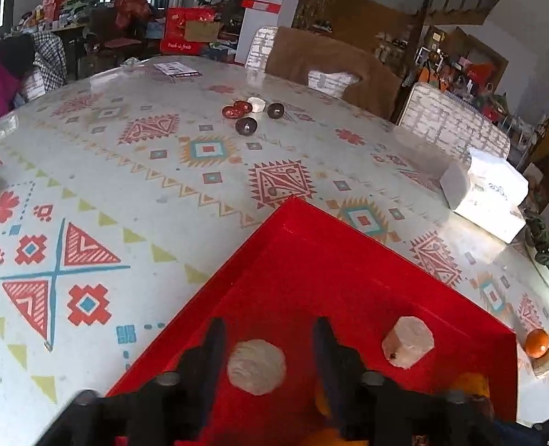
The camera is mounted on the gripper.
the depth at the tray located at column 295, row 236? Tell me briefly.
That's 0.229 m.
